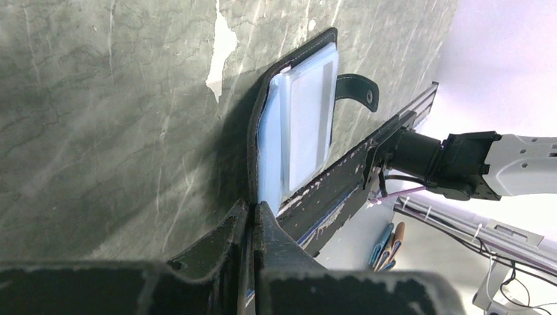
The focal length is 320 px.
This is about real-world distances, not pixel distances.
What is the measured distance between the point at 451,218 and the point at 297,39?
751mm

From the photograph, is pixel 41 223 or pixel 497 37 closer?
pixel 41 223

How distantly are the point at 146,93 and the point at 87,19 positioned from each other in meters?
0.033

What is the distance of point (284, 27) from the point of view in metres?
0.184

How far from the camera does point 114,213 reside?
0.431ft

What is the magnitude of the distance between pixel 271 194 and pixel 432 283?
18.2 cm

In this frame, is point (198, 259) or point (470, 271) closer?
point (198, 259)

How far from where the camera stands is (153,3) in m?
0.115

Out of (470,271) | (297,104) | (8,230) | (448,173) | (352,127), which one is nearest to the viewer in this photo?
(8,230)

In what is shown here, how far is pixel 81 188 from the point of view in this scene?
115 millimetres

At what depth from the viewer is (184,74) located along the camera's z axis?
13.7cm

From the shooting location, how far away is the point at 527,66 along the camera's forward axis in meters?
0.601

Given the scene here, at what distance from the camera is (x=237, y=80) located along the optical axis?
166 millimetres

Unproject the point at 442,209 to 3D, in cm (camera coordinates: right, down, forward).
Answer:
(40.3, 13.0, 80.6)

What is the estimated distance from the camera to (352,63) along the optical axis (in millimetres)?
284

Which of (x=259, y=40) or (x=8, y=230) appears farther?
(x=259, y=40)

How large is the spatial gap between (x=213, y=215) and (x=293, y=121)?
76mm

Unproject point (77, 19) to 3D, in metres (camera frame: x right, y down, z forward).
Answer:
(-0.061, -0.042, 0.096)

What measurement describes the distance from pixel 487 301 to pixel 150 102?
0.923 m

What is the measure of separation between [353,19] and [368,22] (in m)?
0.033

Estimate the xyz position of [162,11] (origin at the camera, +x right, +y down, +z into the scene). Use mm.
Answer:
(-43, -54, 119)

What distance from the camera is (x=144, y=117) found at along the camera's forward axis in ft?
0.419

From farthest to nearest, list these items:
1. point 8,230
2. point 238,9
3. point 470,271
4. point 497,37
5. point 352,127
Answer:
point 470,271
point 497,37
point 352,127
point 238,9
point 8,230
